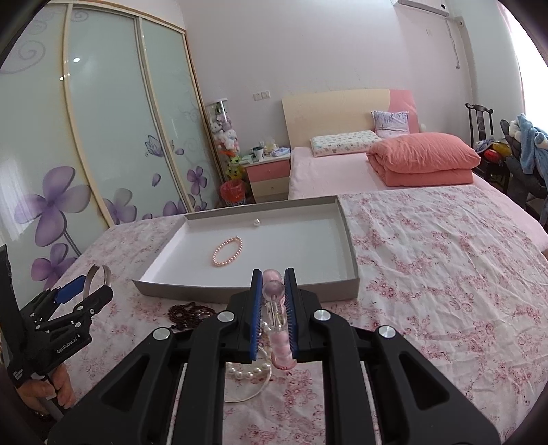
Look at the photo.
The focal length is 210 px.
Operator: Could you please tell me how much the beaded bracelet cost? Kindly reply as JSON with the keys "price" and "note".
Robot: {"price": null, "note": "The price can't be told from the photo."}
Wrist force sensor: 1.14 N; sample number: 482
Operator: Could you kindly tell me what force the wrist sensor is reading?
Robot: 1.14 N
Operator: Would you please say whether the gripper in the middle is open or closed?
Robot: Open, with a gap between the jaws.
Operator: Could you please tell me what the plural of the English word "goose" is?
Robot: The plural of "goose" is "geese".
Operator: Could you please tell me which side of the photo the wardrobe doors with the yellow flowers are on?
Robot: They are on the left, but the flowers on them are purple rather than yellow.
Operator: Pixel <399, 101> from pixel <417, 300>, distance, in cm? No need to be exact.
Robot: 234
